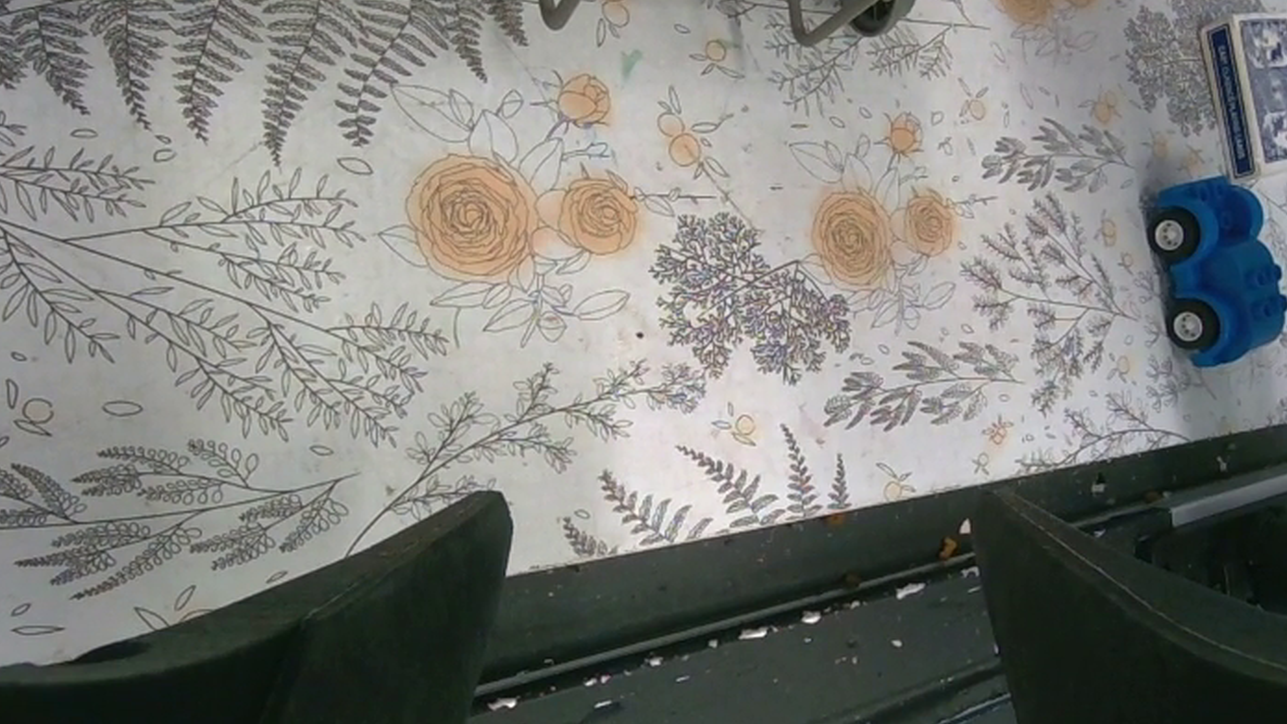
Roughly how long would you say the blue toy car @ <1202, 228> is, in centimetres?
Roughly 9.2 centimeters.
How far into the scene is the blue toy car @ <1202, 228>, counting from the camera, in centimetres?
Roughly 39.1 centimeters.
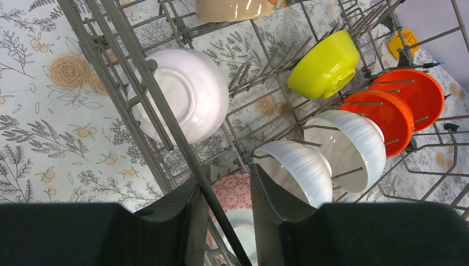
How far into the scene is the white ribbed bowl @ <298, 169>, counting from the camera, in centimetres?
Roughly 26.5 centimeters.
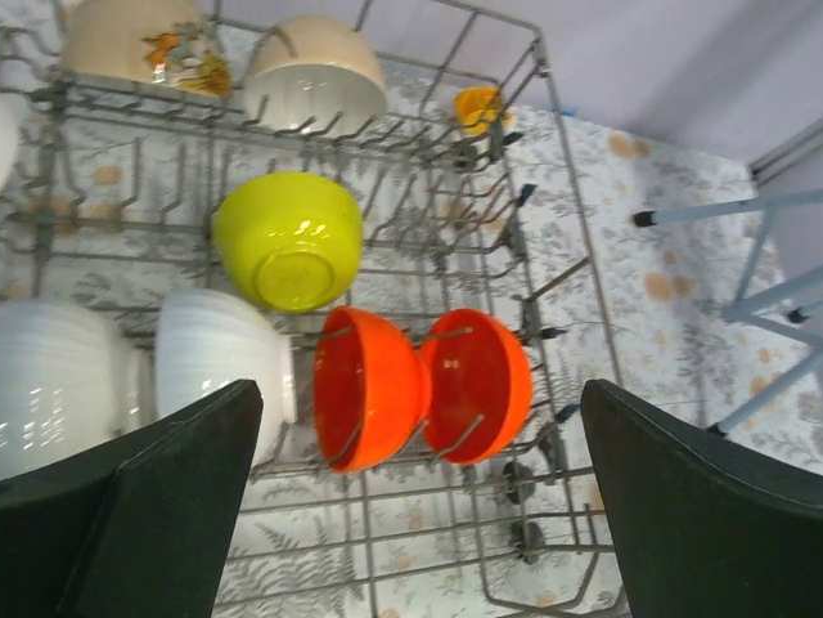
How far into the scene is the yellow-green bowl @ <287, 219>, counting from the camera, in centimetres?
Roughly 36.7 centimeters.
